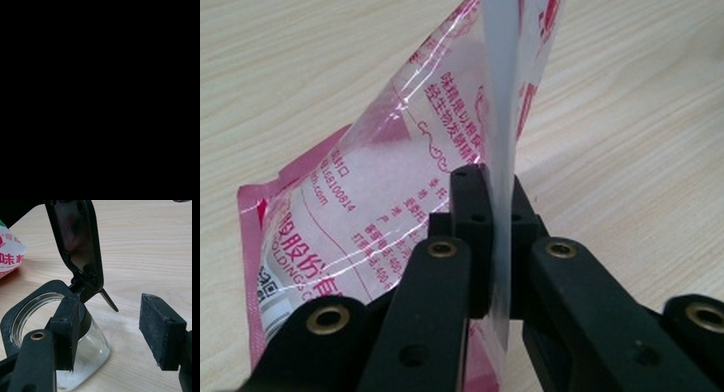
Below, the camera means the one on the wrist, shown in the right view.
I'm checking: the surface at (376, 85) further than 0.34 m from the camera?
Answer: no
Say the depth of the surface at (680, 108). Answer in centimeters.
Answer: 22 cm from the camera.
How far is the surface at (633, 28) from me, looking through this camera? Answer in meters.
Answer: Maybe 0.26 m.
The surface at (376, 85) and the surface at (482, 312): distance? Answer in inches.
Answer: They're about 7 in apart.
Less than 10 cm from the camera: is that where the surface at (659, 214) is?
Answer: no
